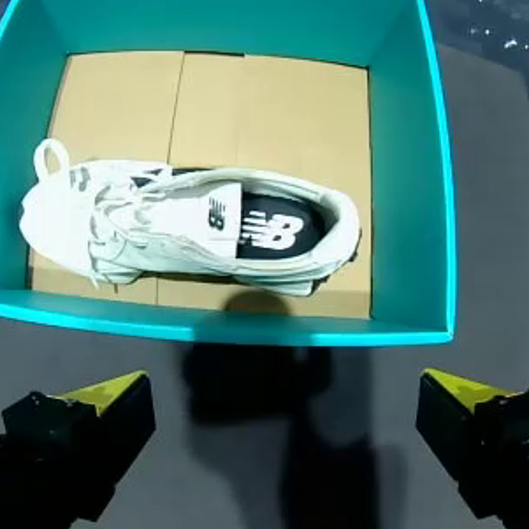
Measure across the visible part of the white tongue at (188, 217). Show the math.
Real span: about 6.3 cm
Edges: (152, 215), (240, 221)
Span in pixels = sqrt((240 - 152)^2 + (221 - 215)^2) = 88 px
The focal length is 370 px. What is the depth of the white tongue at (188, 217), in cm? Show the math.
Distance from the camera = focal length * real span / span in pixels = 370 * 6.3 / 88 = 26.5 cm
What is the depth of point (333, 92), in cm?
38.3
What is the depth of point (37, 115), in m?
0.303
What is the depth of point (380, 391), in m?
0.361
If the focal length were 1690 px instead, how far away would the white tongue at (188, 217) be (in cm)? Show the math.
Distance from the camera = focal length * real span / span in pixels = 1690 * 6.3 / 88 = 121.0 cm
